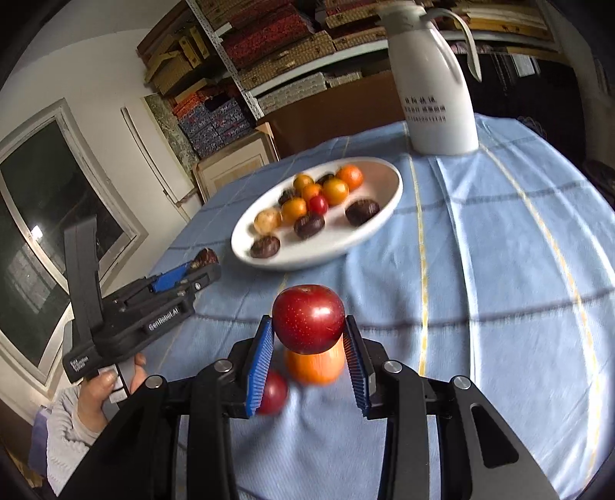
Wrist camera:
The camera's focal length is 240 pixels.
How much is the width of the red fruit near [308, 315]? (Unit: centimeters) Answer: Probably around 3.7cm.
How far is the orange near [351, 174] away from the white thermos jug near [430, 82]? (Unit: centimeters) Answer: Around 21.6cm, point to point.
Estimate the distance between the camera and the white plate near [383, 184]. (Unit: centimeters) Answer: Approximately 31.5cm.
what depth is the orange near [351, 174] at
(Unit: centimeters) Answer: Maybe 33.3cm.
